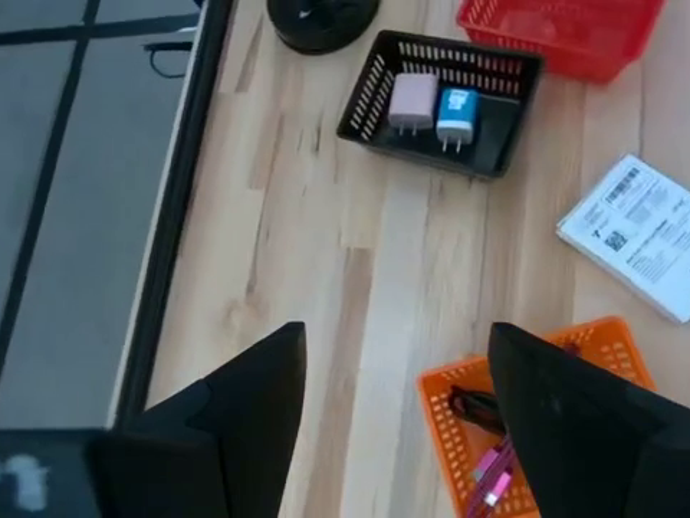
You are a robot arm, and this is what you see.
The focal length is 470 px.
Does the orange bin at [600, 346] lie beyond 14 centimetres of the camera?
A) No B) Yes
B) Yes

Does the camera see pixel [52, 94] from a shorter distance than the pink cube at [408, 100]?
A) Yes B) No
B) No

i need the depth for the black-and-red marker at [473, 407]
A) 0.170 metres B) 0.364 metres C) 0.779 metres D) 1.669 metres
B) 0.364 metres

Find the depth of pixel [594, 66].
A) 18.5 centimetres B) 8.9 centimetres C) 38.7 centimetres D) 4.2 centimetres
C) 38.7 centimetres

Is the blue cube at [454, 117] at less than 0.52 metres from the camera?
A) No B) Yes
B) Yes

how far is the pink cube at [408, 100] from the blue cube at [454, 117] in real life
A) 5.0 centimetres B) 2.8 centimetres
A) 5.0 centimetres

